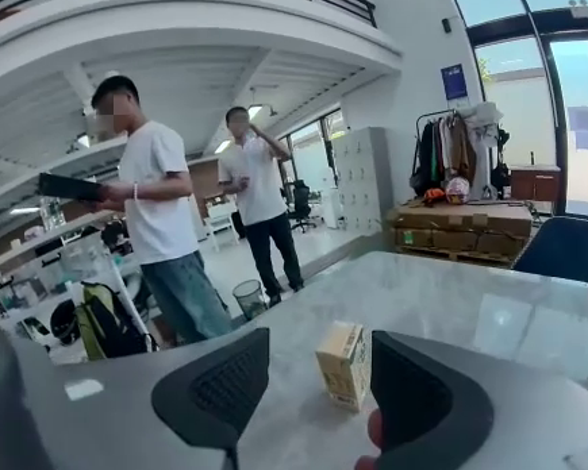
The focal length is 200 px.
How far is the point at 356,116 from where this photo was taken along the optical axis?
308.0cm

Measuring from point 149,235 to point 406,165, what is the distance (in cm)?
311.2

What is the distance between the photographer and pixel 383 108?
2626 millimetres

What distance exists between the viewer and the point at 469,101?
1.604 metres

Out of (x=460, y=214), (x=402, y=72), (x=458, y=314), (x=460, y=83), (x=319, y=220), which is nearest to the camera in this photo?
(x=458, y=314)

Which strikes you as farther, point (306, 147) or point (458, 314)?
point (306, 147)

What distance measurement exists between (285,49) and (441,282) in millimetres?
2253

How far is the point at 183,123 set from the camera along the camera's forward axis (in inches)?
130.31

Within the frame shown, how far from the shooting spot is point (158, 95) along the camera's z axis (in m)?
2.139

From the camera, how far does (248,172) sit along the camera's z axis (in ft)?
4.607

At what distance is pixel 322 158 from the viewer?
4416 mm

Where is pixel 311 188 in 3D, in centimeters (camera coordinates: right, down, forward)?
(43.0, -118.4, 509.2)

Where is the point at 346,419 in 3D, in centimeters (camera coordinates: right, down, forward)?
(5.2, 21.0, 18.0)

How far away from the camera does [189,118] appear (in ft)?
10.418

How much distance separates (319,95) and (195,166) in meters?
3.976

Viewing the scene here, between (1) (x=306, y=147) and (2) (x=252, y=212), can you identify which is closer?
(2) (x=252, y=212)

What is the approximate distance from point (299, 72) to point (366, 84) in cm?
110.1
